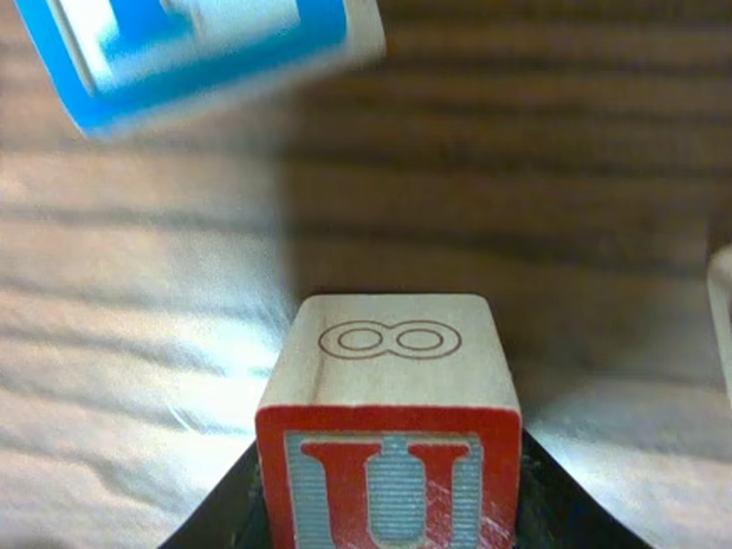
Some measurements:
Of the spot at pixel (440, 499) and the spot at pixel (88, 321), the lower depth value goes to the spot at pixel (440, 499).
Depth-wise, of the spot at pixel (731, 212) and the spot at pixel (695, 536), the nearer is the spot at pixel (731, 212).
Measured in 3D, the distance from the spot at pixel (695, 536) to the spot at pixel (464, 464) is 63 mm.
The camera is separated from the spot at pixel (464, 464) by 67 mm.
The z-distance from the camera to the spot at pixel (417, 430) is 66 mm.
Taking depth into account, the spot at pixel (440, 499) and the spot at pixel (417, 430) are 11 mm apart.
